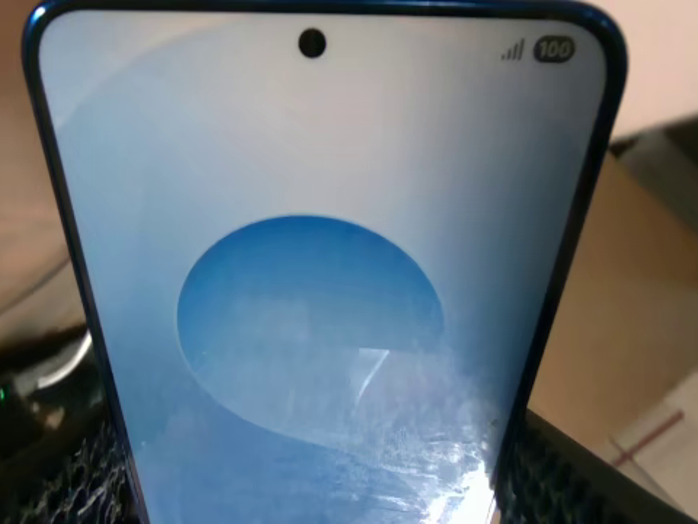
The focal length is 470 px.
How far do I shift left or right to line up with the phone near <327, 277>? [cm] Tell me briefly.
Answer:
Close to 0.3 centimeters to the right.
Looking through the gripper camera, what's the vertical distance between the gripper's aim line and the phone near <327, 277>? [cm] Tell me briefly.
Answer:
About 3.6 centimeters up.
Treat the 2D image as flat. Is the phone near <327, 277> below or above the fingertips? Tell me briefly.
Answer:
The phone near <327, 277> appears above the fingertips in the 2D image.
